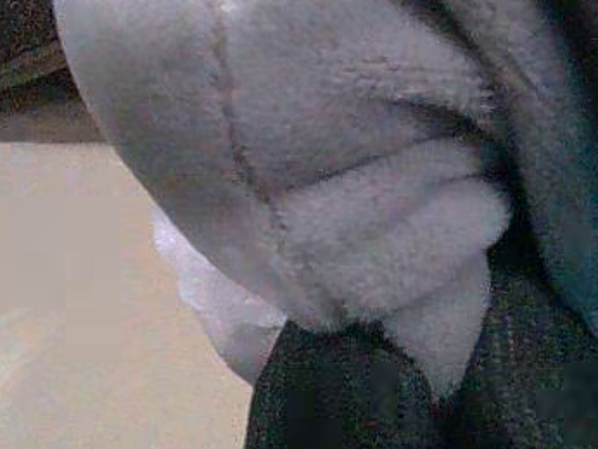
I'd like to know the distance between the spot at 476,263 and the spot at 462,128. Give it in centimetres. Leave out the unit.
1.4

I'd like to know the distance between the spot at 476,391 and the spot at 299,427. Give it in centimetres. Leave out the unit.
1.7

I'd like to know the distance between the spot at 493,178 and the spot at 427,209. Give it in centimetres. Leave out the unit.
0.8

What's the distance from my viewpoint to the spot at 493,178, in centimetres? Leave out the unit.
6.5

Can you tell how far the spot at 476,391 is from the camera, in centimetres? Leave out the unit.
6.5

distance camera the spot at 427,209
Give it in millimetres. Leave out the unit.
63

